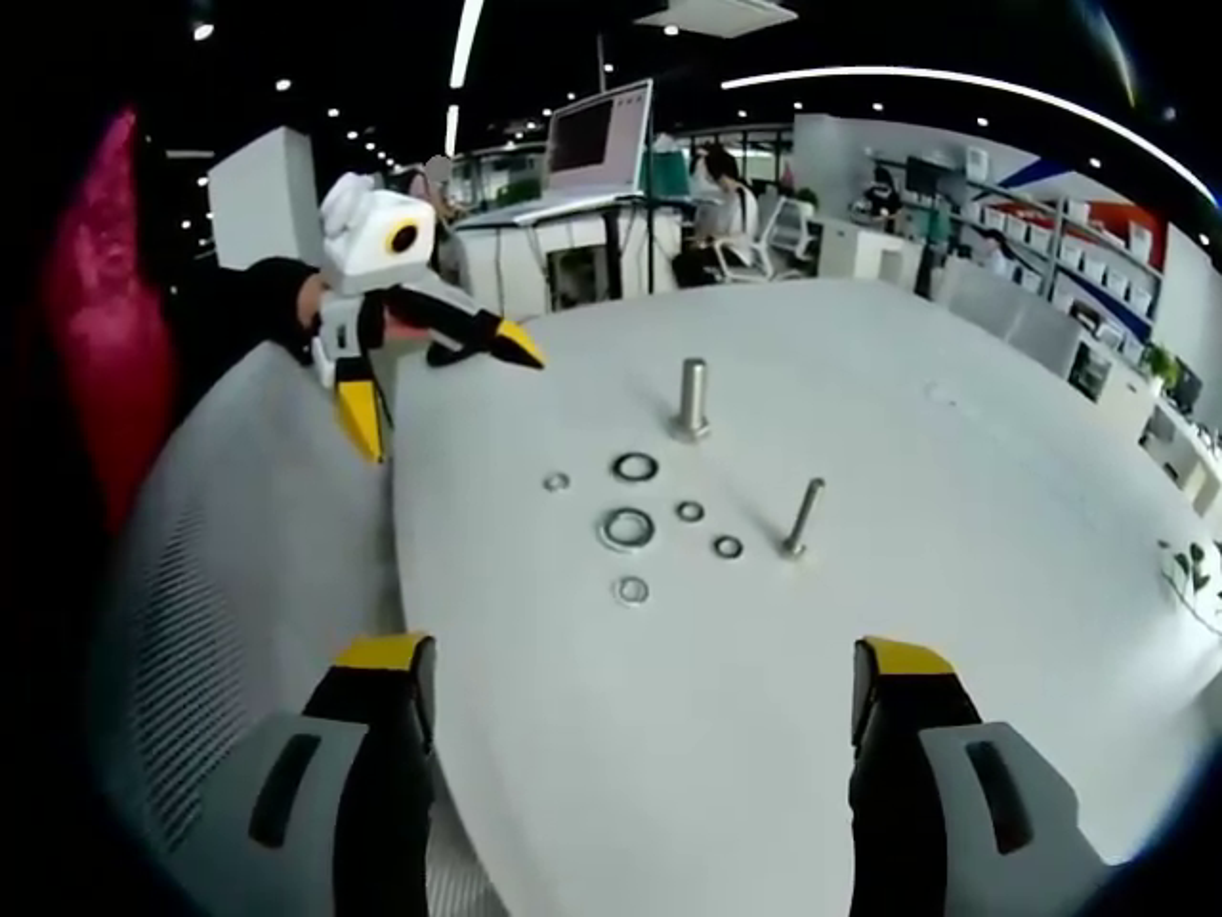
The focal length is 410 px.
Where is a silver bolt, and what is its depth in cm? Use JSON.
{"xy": [690, 425], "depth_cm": 32.5}
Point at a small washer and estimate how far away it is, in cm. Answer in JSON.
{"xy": [634, 467], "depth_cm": 31.0}
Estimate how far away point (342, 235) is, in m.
0.18
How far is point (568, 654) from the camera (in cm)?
19.5
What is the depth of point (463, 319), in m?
0.28
